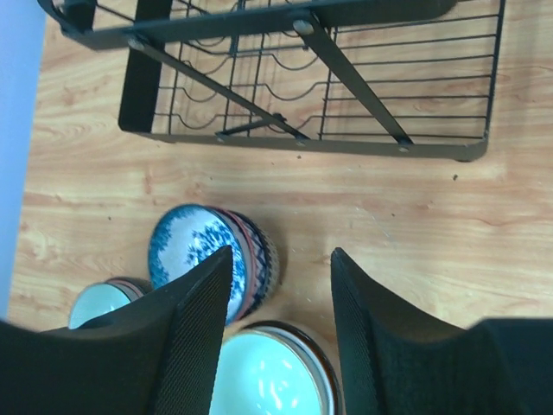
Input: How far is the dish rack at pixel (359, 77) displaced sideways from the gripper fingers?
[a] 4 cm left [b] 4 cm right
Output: [b] 4 cm right
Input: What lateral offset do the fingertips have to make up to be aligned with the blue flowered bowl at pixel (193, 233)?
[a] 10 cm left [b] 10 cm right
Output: [a] 10 cm left
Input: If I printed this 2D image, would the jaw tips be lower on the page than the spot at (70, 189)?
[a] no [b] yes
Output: [b] yes
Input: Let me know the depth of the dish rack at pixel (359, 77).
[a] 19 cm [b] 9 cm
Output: [a] 19 cm
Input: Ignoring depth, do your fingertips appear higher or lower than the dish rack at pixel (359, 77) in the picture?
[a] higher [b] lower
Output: [b] lower
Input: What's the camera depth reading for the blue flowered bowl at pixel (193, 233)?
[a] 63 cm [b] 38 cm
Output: [b] 38 cm
